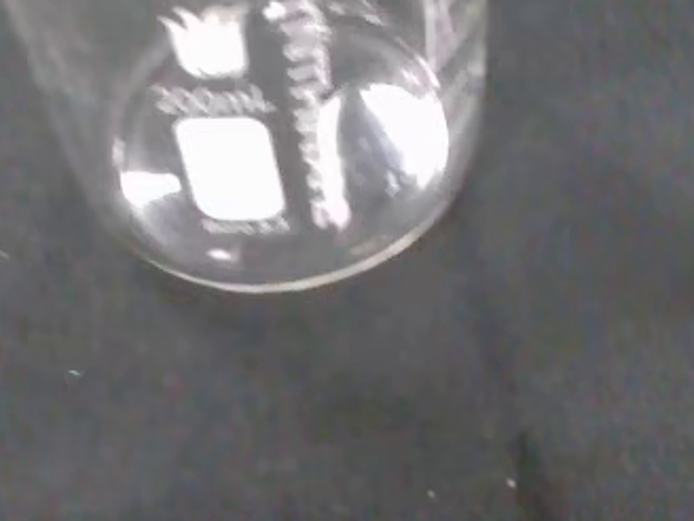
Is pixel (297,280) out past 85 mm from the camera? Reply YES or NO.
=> YES.
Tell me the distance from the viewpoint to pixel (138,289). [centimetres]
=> 19.3 cm.
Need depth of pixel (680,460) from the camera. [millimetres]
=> 171 mm.
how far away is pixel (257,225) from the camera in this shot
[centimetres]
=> 17.7 cm.
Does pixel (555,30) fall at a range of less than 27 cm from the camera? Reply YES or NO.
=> YES.
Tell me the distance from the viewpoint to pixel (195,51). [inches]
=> 5.9 in.
